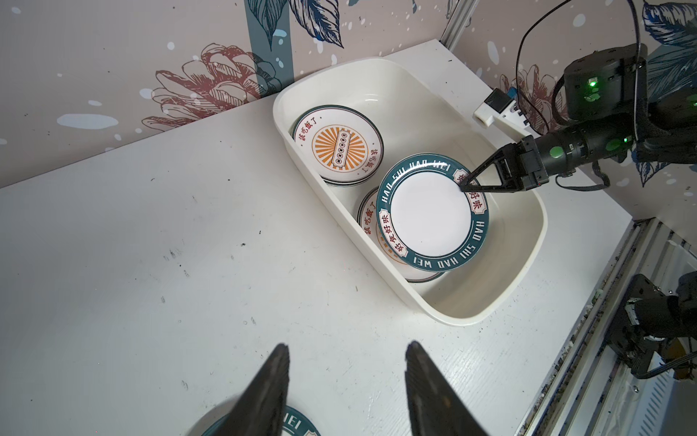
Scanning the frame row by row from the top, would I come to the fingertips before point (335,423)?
Yes.
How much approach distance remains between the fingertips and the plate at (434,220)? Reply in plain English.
29.4cm more.
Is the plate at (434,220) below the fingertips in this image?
No.
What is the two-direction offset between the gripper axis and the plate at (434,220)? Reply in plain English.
Move 14.9cm to the right and 10.4cm down.
